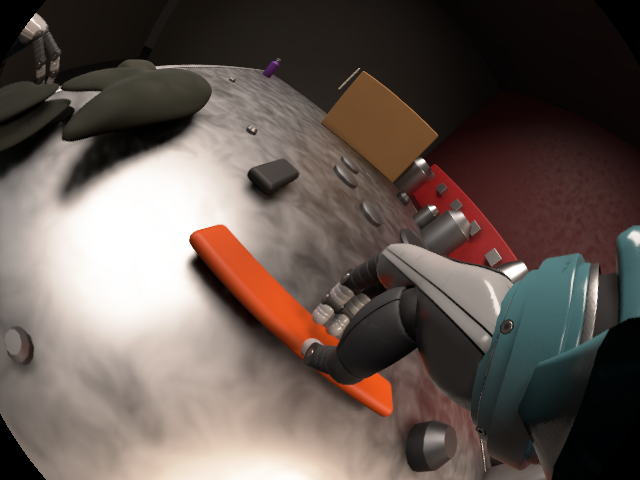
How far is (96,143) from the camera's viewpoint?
0.136 metres

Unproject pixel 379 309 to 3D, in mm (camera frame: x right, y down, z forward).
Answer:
(24, 28, 82)

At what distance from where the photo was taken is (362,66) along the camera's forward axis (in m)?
2.004

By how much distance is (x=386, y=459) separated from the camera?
5.87 inches

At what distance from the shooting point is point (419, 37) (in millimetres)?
1648

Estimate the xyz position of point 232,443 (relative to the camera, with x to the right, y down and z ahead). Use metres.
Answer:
(-0.061, 0.141, 0.096)

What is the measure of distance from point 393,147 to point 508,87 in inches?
112.10

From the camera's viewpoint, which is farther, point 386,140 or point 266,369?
point 386,140

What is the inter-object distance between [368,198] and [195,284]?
59.1 centimetres

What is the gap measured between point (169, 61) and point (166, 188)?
3397 mm

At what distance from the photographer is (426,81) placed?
6.679ft

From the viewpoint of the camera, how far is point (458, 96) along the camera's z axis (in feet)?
6.854

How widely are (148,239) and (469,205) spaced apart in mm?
1460

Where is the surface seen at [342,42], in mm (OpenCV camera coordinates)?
(261, -2292, 1809)

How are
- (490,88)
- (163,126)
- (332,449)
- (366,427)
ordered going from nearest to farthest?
(332,449) → (366,427) → (163,126) → (490,88)

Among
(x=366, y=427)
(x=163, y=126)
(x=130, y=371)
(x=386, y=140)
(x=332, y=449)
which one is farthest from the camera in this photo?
(x=386, y=140)

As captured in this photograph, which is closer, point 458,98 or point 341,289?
point 341,289

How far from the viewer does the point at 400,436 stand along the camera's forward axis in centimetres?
18.2

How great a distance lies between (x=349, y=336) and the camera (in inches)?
3.49

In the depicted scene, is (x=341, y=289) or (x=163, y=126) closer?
(x=341, y=289)

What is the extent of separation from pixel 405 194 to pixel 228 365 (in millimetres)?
1124

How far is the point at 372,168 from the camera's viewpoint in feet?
3.661

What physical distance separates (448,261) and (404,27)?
3099mm
